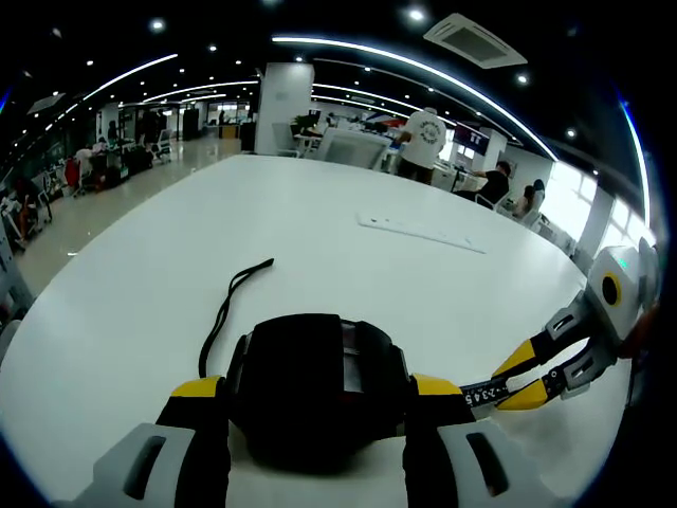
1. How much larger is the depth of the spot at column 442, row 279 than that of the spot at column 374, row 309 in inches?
2.4 inches.
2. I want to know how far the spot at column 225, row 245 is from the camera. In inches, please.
10.3 inches.
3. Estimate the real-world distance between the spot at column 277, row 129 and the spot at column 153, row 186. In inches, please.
103.2 inches.
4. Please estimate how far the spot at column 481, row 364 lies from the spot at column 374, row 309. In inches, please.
5.0 inches.
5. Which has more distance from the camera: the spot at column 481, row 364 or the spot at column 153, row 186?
The spot at column 153, row 186.
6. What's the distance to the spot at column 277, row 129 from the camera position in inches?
149.8 inches.
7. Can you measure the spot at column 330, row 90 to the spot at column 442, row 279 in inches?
248.5 inches.
